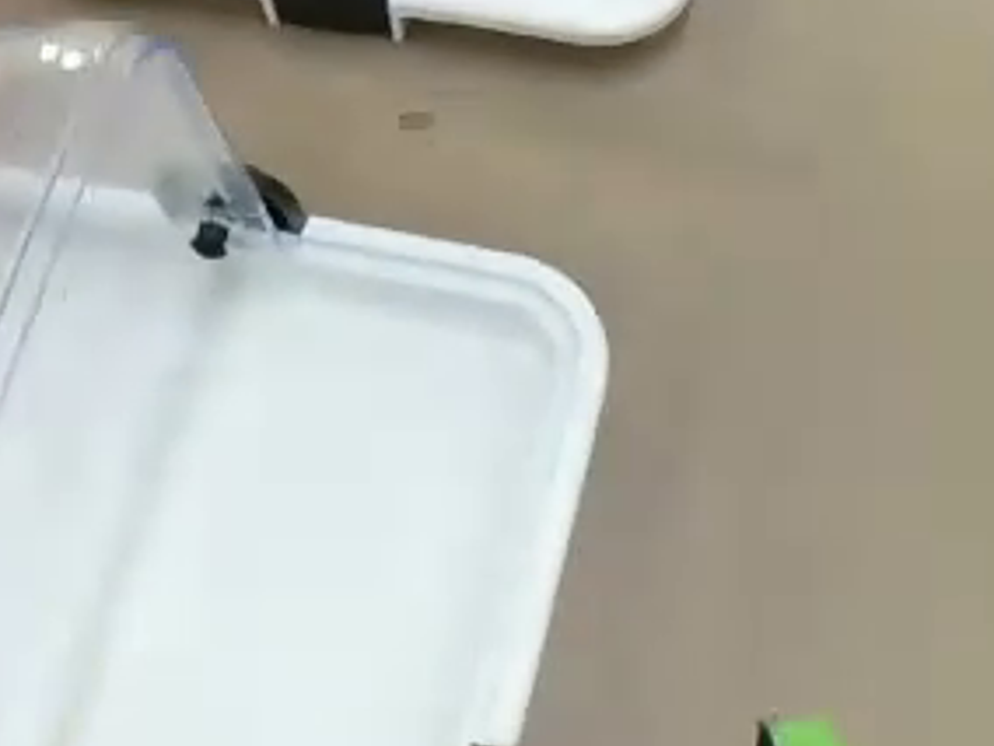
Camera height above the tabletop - 46.0 centimeters
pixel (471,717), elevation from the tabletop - 2.5 centimeters
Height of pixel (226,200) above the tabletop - 6.4 centimeters
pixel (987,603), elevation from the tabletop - 0.0 centimeters
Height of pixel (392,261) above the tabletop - 2.4 centimeters
